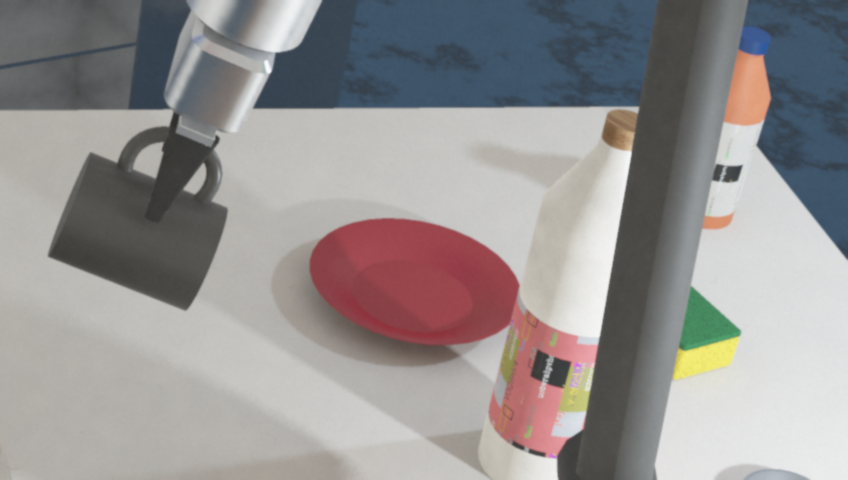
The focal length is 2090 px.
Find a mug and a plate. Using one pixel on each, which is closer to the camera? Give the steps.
Mug: at (133, 241), depth ~ 125.1 cm
Plate: at (414, 281), depth ~ 179.0 cm
Depths: 125.1 < 179.0
Closer: mug
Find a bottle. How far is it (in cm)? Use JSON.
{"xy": [558, 313], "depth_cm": 149.7}
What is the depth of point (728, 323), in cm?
176.5
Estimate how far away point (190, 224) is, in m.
1.261
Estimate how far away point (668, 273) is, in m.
1.280
